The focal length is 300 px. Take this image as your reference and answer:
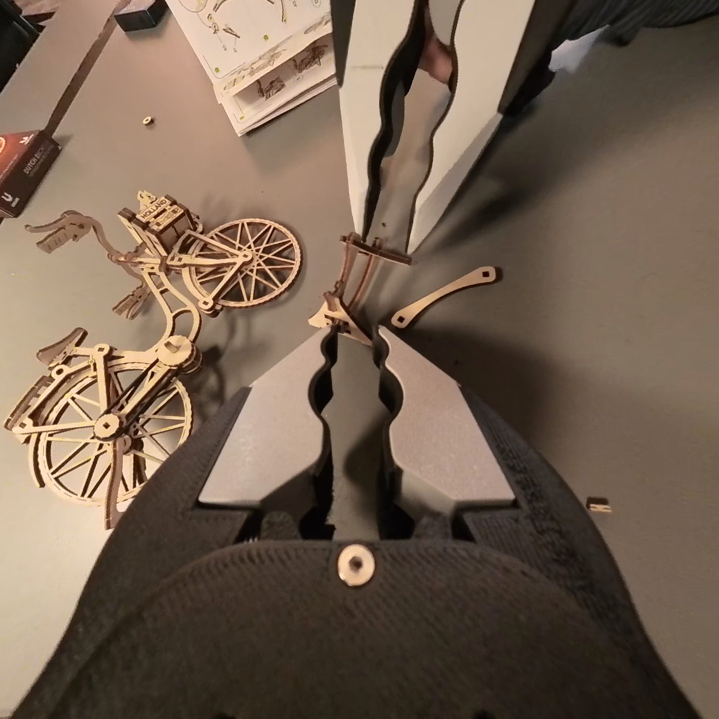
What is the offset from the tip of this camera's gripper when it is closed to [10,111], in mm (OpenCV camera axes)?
(-438, -296, 226)

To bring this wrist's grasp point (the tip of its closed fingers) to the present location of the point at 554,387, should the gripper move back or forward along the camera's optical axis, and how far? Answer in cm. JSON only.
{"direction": "back", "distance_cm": 2.3}

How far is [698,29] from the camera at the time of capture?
168mm

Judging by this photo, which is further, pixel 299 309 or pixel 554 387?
pixel 299 309

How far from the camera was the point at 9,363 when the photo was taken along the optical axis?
0.224m

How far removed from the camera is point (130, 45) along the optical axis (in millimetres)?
353

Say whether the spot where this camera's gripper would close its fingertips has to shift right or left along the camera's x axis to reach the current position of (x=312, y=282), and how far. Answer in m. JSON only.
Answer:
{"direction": "left", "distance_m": 0.028}

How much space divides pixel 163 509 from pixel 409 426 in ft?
0.192

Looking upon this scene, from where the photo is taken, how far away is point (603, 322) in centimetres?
13.3

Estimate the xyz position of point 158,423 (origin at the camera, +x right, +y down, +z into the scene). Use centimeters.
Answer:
(-11.5, 3.7, 17.3)

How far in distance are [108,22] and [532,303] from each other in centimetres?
63.3

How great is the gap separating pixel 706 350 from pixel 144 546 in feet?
0.632

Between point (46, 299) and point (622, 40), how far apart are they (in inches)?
16.92

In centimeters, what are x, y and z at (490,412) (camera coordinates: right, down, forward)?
(3.7, 1.5, 8.6)

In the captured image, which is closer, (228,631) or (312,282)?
(228,631)

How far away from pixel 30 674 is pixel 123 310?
0.191 meters

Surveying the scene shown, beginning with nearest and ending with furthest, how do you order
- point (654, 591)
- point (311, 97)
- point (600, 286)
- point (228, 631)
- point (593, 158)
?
point (228, 631) < point (654, 591) < point (600, 286) < point (593, 158) < point (311, 97)

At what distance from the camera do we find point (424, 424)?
82mm

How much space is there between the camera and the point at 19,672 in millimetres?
147

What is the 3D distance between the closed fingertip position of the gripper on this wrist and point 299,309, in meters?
0.045

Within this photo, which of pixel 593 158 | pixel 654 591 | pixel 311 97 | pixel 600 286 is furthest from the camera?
pixel 311 97

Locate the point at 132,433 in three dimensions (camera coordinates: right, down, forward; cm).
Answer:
(-10.7, 3.5, 14.2)

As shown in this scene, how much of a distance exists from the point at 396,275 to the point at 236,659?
0.158 metres

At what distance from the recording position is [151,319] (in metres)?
0.203

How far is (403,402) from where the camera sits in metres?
0.090

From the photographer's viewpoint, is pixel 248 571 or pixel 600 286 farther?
pixel 600 286

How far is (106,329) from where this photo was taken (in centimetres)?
21.0
